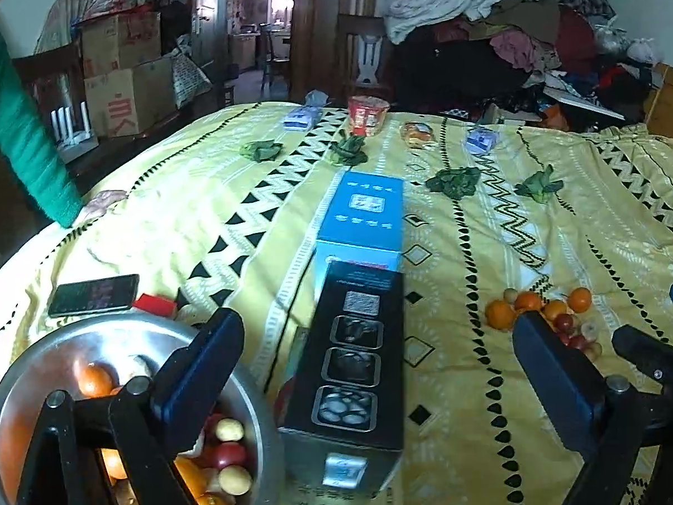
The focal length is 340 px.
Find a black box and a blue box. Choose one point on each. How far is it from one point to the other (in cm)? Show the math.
Black box: at (355, 376), depth: about 21.5 cm
Blue box: at (363, 219), depth: about 36.8 cm
Gap across the image: about 10.4 cm
Depth gap = 36.8 - 21.5 = 15.3 cm
Straight-line distance = sqrt(gap across the image^2 + depth gap^2) = sqrt(10.4^2 + 15.3^2) = 18.5 cm
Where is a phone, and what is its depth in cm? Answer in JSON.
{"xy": [95, 295], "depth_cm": 36.8}
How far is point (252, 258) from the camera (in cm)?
50.4
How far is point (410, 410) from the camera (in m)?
0.32
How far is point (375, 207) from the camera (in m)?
0.40
